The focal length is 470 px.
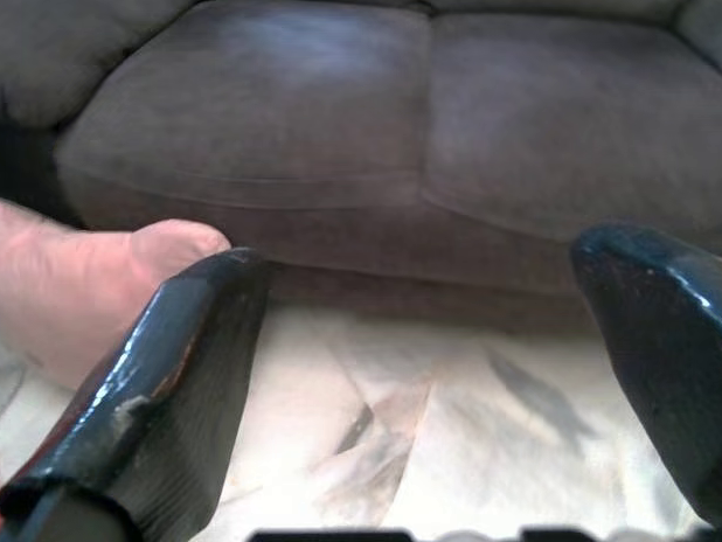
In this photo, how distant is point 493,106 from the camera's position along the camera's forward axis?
65.1cm

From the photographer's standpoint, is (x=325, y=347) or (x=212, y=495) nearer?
(x=212, y=495)

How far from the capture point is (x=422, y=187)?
628mm

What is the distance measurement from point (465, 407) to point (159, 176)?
62.1 cm

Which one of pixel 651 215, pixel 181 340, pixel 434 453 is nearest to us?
pixel 181 340

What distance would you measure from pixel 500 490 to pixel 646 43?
31.24 inches

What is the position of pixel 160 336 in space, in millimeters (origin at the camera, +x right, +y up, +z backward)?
(-27, -9, -63)

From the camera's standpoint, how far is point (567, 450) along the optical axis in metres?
0.799

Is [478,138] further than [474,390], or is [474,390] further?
[474,390]

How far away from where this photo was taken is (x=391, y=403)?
842mm

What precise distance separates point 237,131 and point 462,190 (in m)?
0.309

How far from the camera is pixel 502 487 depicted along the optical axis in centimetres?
75.7

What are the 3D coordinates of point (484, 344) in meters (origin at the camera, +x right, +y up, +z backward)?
(0.238, -0.140, -0.924)

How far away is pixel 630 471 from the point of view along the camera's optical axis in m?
0.778

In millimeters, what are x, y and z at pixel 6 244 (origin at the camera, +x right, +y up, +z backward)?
(-500, 37, -664)

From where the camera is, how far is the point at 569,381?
879 millimetres

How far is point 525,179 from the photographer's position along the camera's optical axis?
0.612m

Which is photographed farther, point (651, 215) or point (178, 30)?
point (178, 30)

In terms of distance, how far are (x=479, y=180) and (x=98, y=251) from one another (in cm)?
53.1

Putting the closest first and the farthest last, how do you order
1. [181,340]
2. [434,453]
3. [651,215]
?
[181,340], [651,215], [434,453]

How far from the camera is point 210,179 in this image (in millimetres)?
643

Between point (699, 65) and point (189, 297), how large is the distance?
0.978 m

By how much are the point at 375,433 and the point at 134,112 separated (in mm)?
617
